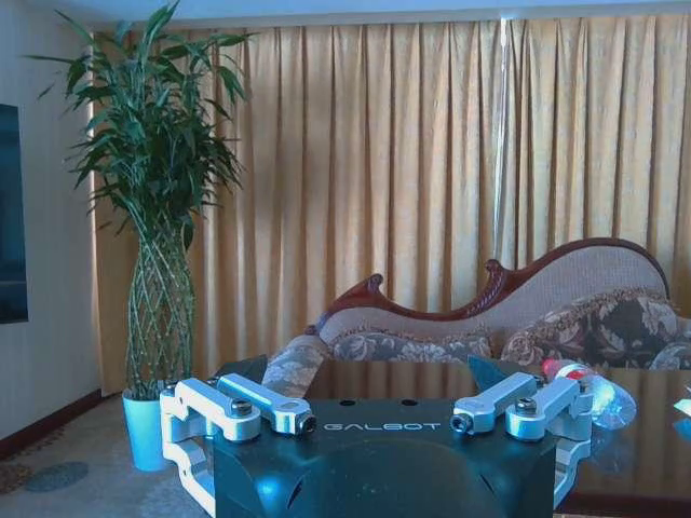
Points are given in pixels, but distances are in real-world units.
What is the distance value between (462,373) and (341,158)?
78.64 inches

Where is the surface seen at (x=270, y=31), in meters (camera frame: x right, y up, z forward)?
(-0.470, 1.426, 2.585)

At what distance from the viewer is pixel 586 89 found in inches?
98.45

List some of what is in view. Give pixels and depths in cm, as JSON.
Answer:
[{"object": "bottle", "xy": [610, 401], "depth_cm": 58.3}]

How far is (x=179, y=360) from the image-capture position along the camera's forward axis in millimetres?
2060

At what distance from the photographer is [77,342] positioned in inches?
101.14

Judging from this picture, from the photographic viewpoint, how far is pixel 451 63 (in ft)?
8.255

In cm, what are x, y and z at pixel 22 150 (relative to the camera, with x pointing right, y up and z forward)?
(-167.0, 58.7, 216.5)

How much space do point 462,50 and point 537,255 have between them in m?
1.299

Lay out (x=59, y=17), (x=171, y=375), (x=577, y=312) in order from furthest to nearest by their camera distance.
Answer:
(x=59, y=17)
(x=171, y=375)
(x=577, y=312)

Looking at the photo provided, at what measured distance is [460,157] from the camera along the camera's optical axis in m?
2.536

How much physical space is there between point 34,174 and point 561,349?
8.925ft

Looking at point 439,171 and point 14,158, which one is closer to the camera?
point 14,158

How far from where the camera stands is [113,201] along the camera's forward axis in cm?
196.9

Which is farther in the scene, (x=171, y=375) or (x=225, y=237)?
(x=225, y=237)

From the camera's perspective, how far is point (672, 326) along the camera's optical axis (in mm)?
1705

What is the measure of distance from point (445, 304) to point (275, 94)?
1657mm

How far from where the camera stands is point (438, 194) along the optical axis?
2550 millimetres
